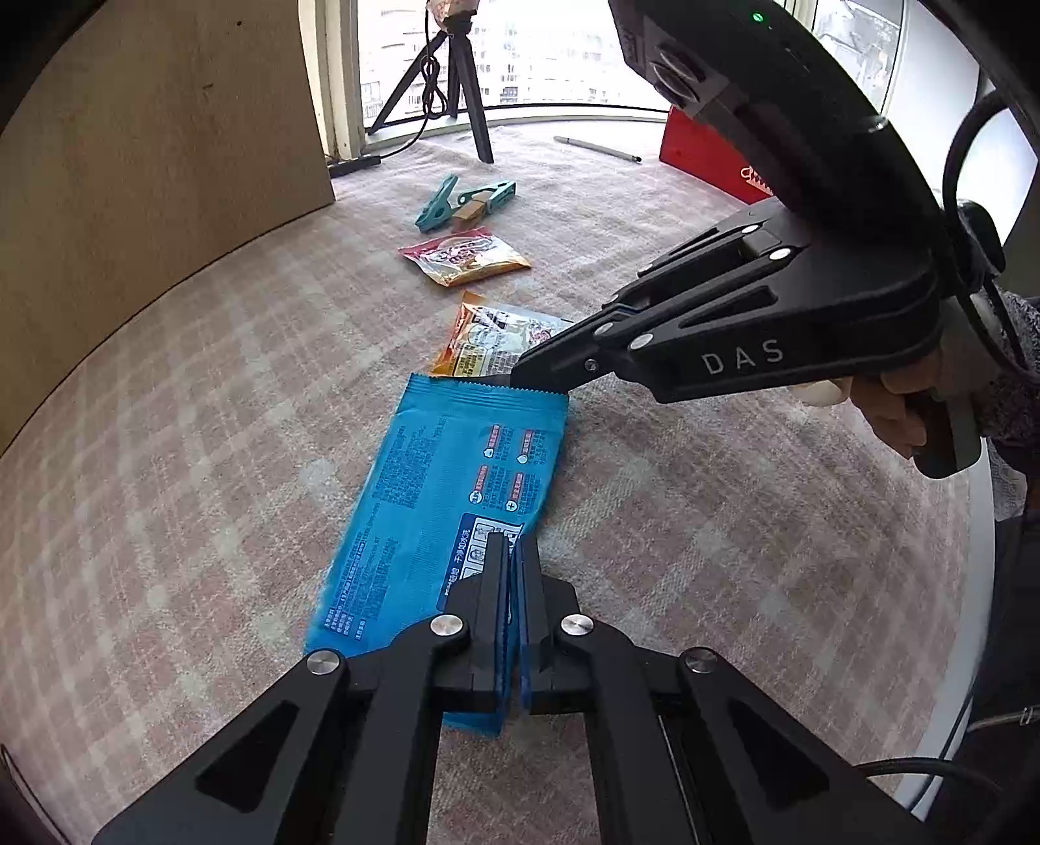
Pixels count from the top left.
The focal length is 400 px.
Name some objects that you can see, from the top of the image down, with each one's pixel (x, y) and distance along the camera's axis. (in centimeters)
- teal clothespin: [503, 191]; 26.5 cm
- teal clothespin: [439, 210]; 24.3 cm
- small brown wooden block: [467, 215]; 23.7 cm
- small snack packet: [471, 255]; 22.1 cm

